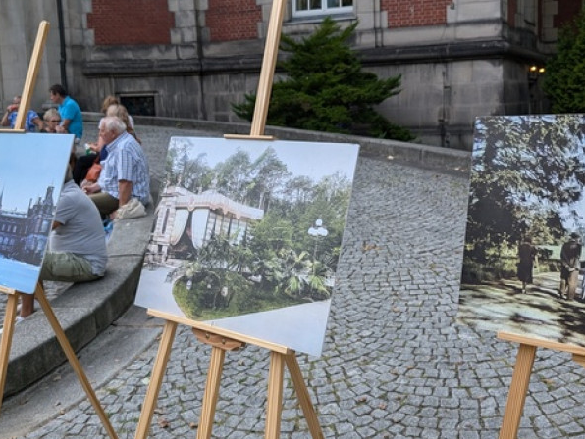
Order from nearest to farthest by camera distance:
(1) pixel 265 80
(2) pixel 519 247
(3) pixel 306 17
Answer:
(2) pixel 519 247
(1) pixel 265 80
(3) pixel 306 17

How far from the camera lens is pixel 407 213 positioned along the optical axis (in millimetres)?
7903

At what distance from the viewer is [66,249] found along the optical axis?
5.09m

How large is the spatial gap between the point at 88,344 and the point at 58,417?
3.27 ft

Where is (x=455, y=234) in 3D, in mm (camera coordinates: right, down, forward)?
(1680, 155, 6983)

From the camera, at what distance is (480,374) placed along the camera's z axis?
3.97m

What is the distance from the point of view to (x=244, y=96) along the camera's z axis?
14987mm

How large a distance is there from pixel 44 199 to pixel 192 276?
0.78 metres

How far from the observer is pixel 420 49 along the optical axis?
1302 cm

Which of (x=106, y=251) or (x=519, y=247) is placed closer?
(x=519, y=247)

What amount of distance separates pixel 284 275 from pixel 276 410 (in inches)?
17.6

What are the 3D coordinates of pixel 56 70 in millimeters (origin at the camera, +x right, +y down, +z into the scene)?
(-5031, -3203, 14884)

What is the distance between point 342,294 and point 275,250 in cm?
310

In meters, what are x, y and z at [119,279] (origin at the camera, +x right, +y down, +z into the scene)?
(-1.32, 0.46, 5.31)

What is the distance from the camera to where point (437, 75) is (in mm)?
13057

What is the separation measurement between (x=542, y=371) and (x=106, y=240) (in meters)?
3.66

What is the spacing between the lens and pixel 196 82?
50.4 ft

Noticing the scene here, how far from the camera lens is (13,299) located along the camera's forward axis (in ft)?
9.16

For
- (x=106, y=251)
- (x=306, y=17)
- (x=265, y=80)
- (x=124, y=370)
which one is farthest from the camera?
(x=306, y=17)

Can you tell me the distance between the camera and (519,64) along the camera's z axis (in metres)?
13.6

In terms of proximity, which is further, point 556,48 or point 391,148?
point 556,48

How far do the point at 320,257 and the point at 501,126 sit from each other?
732 mm

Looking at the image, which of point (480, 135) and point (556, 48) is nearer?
point (480, 135)
